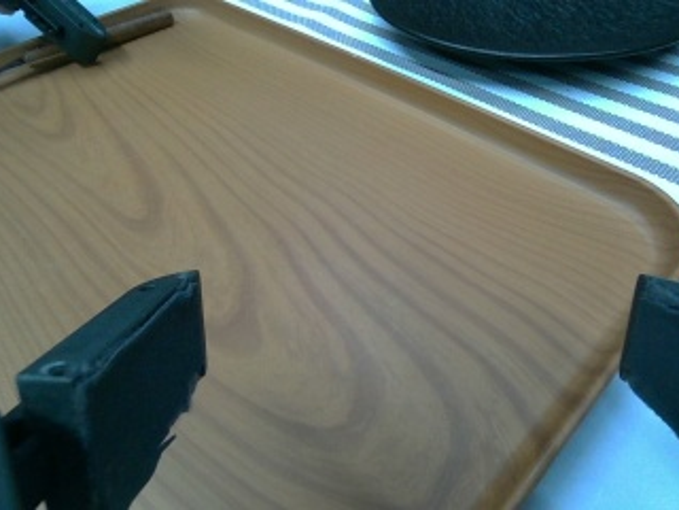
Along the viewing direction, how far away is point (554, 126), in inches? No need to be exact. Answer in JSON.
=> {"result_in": 9}
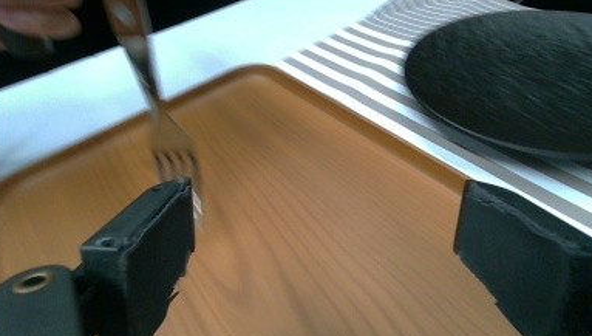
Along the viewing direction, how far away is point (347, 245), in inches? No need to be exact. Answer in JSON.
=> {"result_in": 8}
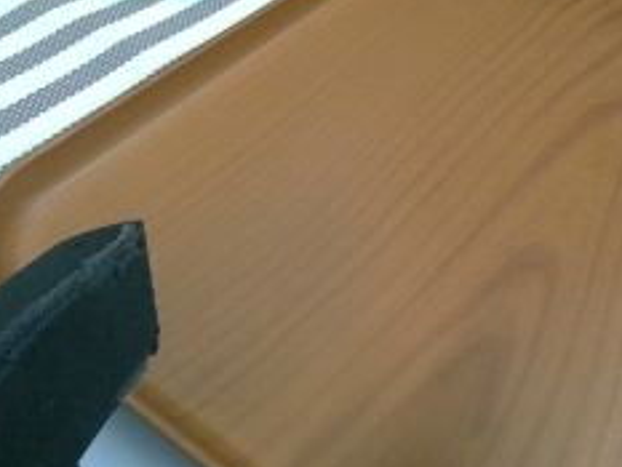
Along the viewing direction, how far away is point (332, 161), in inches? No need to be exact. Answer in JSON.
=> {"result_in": 8}
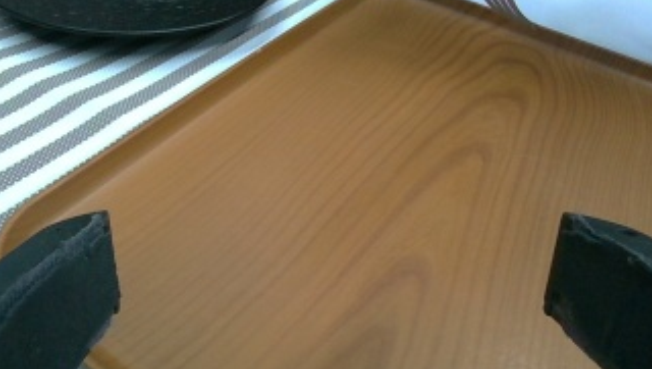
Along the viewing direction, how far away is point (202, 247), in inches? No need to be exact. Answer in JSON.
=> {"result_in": 7}
